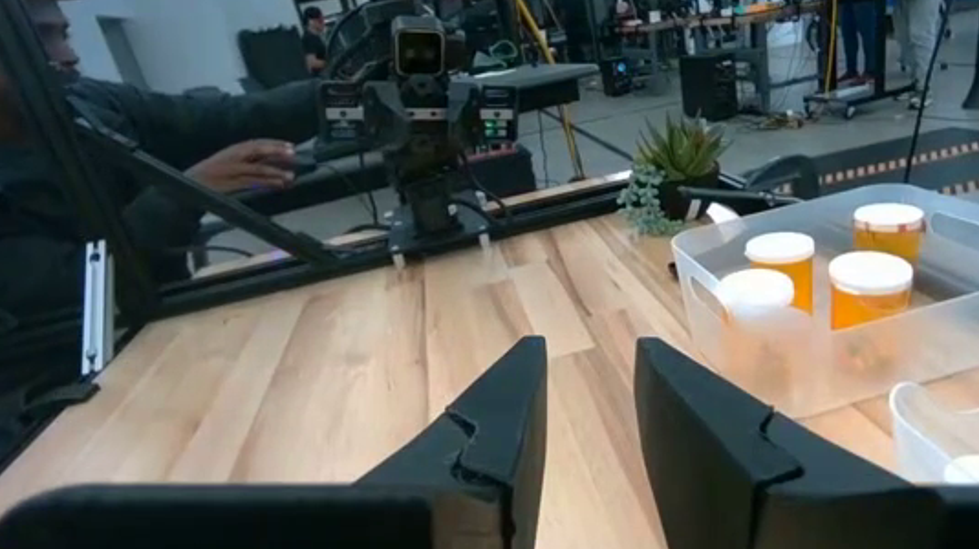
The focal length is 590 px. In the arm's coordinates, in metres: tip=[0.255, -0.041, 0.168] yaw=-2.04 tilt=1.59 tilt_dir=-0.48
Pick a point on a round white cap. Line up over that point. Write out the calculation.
Round white cap: pixel (868, 273)
Where the gripper would land: below the picture
Error right in the picture ≈ 0.171 m
Error up in the picture ≈ 0.236 m
Picture right, in the arm's axes = (cos(yaw), sin(yaw)) = (cos(-2.04), sin(-2.04)) = (-0.452, -0.892)
Picture up, in the arm's axes = (-sin(yaw), cos(yaw)) = (0.892, -0.452)
Move = error right · picture right + error up · picture up = 0.171 · (-0.452, -0.892) + 0.236 · (0.892, -0.452) = (0.133, -0.259) m
Goal = tip + move = (0.255, -0.041) + (0.133, -0.259) = (0.388, -0.300) m
Distance to move = √(0.133² + (-0.259)²) = 0.291 m
Lined up to begin with (within 0.02 m)? 0.291 ≥ 0.02, so no
